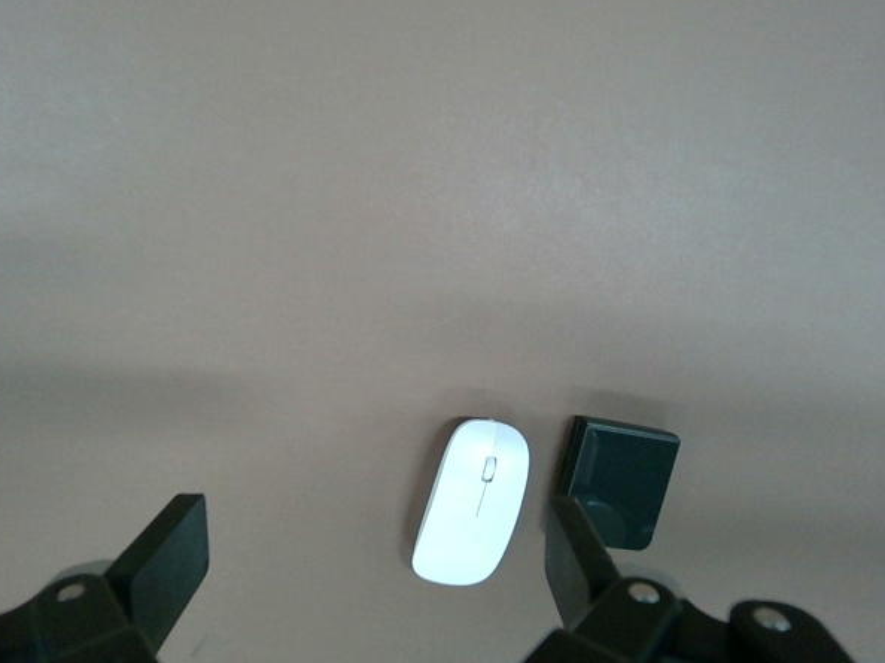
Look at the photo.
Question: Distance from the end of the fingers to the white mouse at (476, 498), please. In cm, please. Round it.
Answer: 20 cm, roughly.

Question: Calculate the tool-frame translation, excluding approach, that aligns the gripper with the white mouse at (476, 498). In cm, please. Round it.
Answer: Move 5 cm right and 7 cm down.

